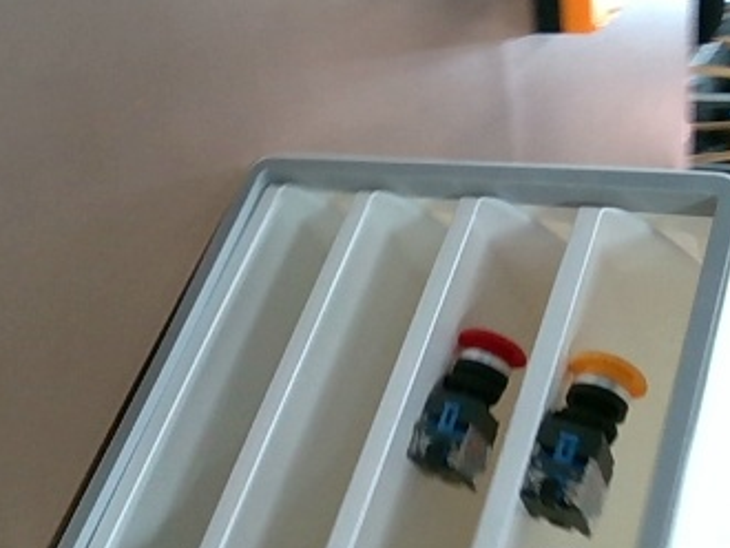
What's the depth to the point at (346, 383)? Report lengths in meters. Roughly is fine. about 0.45m
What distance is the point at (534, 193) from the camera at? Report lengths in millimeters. about 442mm
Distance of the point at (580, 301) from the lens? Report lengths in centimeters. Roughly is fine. about 41cm
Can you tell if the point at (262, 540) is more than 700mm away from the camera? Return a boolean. false
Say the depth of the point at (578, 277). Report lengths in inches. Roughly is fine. about 16in
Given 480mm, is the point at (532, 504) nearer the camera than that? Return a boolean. true
